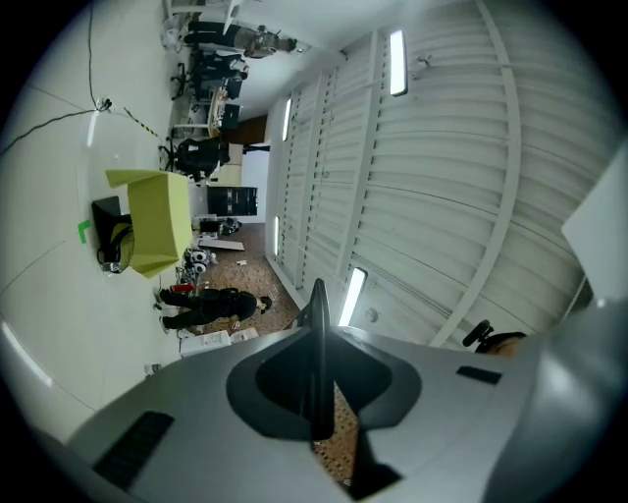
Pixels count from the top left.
camera-to-spot at pixel x=372, y=173 distance: 6.3 feet
the spot at pixel x=229, y=139 observed depth: 16.5 feet
the spot at pixel x=262, y=213 observed depth: 29.8 feet
